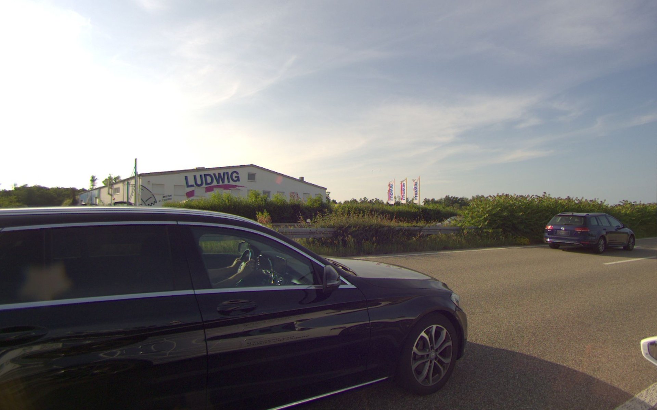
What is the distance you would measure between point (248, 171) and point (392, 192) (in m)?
23.8

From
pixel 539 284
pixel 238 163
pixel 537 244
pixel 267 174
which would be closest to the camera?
pixel 539 284

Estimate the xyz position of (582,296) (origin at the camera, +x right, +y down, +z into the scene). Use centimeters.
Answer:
(444, 150, 595)

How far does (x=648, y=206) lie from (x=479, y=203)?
18.6m

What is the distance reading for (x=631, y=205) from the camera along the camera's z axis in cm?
2418

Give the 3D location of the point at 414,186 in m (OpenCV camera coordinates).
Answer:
(12.90, -3.19, 51.84)

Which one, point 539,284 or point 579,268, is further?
point 579,268

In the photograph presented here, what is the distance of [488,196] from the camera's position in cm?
1569

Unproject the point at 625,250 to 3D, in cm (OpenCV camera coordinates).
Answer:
(1101, 156, 1262)

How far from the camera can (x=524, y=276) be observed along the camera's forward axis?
7386 mm

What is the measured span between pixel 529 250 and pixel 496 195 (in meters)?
4.73

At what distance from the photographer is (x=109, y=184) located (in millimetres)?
54256

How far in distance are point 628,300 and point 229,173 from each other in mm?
47897

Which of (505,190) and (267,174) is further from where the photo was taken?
(267,174)

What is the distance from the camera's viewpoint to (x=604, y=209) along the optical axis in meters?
21.1

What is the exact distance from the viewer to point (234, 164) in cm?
4935

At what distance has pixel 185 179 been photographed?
44.7 metres

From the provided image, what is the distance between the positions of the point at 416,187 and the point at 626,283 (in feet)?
150

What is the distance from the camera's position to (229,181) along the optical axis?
48886 mm

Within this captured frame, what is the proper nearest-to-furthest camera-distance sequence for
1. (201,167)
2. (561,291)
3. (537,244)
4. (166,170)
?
(561,291), (537,244), (166,170), (201,167)

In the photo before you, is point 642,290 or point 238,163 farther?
point 238,163

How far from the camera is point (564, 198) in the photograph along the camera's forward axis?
61.1ft

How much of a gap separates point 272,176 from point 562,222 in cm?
4578
